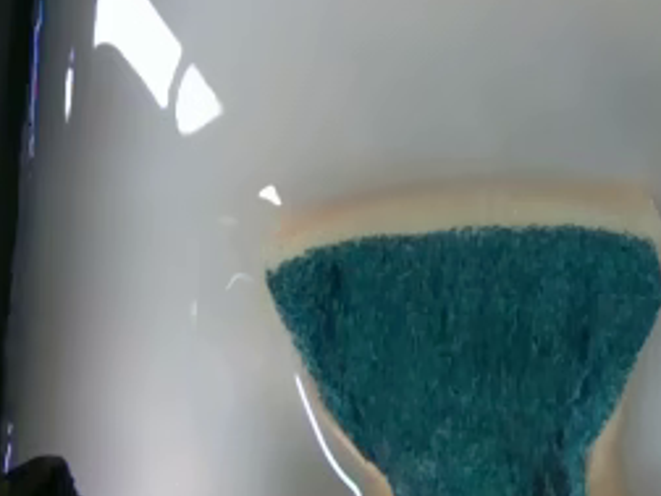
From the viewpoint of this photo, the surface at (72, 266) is 0.14 m away.
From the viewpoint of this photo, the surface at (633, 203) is 0.13 m away.
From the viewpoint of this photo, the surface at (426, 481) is 0.11 m away.
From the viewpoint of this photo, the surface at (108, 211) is 0.14 m away.
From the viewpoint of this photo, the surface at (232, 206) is 0.14 m away.
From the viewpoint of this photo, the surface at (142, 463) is 0.15 m away.
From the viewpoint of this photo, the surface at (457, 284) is 0.11 m away.
